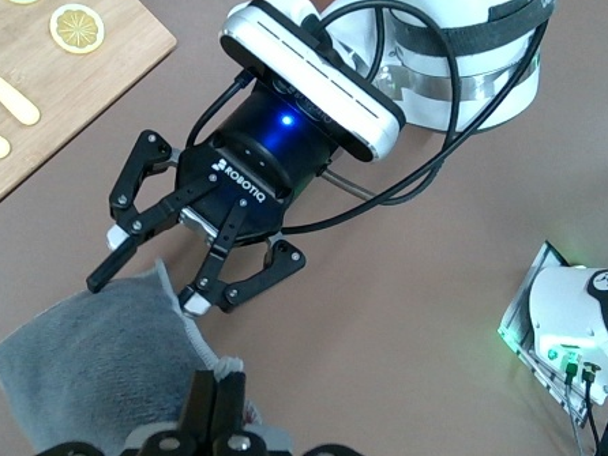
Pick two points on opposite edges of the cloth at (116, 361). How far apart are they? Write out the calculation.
True size ≈ 9.6 cm
Endpoints: (21, 427), (186, 313)
Size in the image = √((186 - 21)² + (427 - 313)²) = 201 px
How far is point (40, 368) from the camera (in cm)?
25.0
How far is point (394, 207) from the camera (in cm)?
76.3
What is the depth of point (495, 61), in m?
0.332
